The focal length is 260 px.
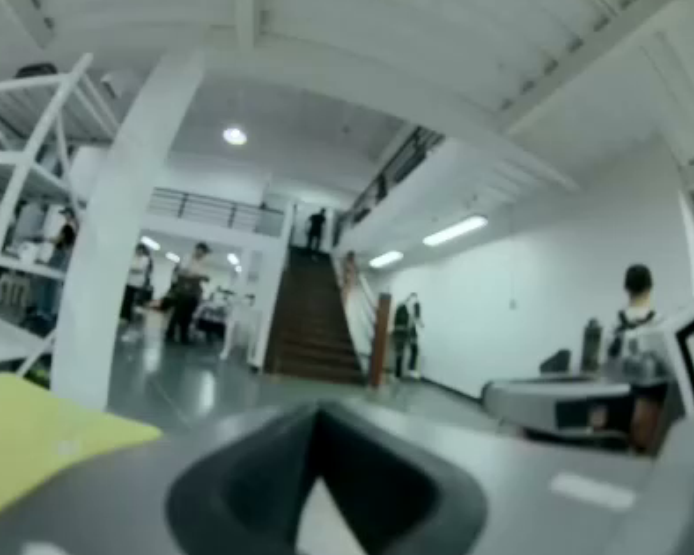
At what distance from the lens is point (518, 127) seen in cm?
177.0

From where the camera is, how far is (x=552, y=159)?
207.2 cm

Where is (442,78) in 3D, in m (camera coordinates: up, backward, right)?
(1.459, -1.659, 0.746)

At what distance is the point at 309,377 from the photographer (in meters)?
3.236

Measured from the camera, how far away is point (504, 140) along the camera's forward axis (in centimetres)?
187.9

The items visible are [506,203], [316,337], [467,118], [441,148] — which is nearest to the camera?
[467,118]

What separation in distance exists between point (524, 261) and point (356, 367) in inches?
101.05

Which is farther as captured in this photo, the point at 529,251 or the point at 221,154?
the point at 221,154

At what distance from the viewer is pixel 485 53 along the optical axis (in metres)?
1.376

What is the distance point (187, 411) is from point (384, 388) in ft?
8.547

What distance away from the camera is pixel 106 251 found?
3.246 feet

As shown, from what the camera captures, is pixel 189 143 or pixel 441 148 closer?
pixel 441 148

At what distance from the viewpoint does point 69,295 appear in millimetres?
892

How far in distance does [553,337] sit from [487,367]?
42.07 inches

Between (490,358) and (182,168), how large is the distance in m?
8.313

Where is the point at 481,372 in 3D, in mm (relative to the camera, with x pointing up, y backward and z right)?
(-1279, -3359, 1836)

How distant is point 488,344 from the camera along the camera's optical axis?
332.8 centimetres

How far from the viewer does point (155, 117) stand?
3.698ft

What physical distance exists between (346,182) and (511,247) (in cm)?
520.7

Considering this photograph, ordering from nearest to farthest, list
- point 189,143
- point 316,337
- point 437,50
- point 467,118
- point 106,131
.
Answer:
point 106,131 → point 437,50 → point 467,118 → point 316,337 → point 189,143

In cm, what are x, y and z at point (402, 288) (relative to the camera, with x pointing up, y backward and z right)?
(-23.1, -577.2, 121.0)

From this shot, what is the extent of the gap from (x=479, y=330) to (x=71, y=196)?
4.297 metres

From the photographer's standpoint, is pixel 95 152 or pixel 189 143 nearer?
pixel 95 152
